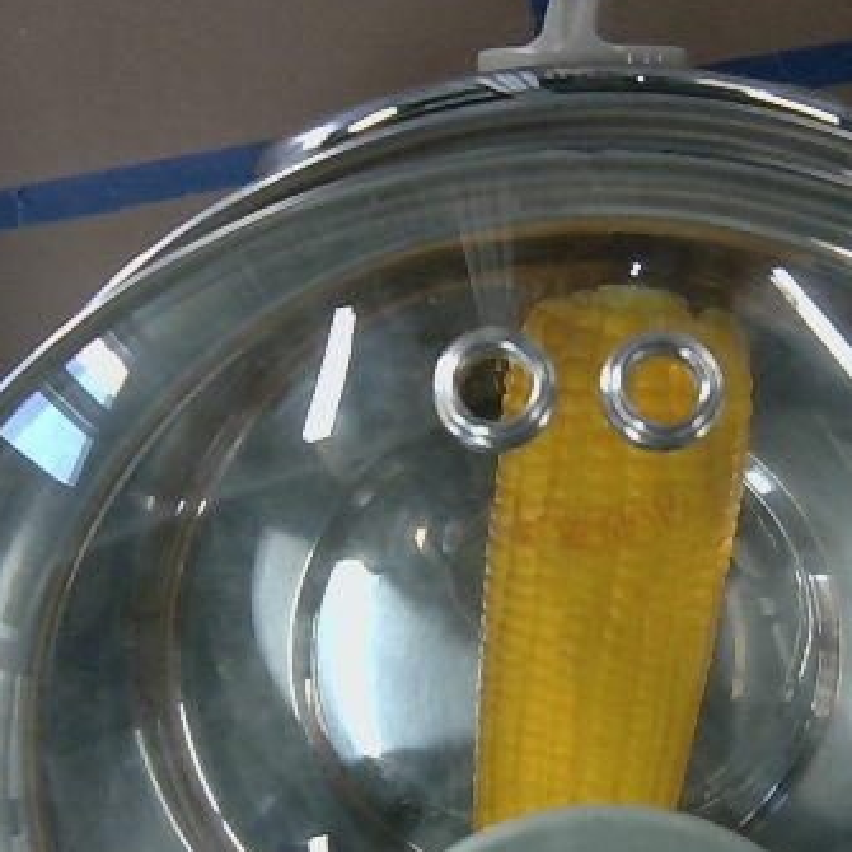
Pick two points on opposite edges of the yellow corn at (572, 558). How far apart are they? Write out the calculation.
Real span ~ 4.8 cm
Opposite edges: (489, 546), (723, 581)
Span in pixels = sqrt((723 - 489)**2 + (581 - 546)**2) = 237 px
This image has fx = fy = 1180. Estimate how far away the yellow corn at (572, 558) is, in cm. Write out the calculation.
Depth = focal length * real span / span in pixels = 1180 * 4.8 / 237 = 23.9 cm
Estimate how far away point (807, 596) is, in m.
0.285
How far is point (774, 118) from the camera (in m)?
0.170
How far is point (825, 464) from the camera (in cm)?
25.9
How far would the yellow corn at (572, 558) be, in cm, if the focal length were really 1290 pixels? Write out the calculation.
Depth = focal length * real span / span in pixels = 1290 * 4.8 / 237 = 26.1 cm
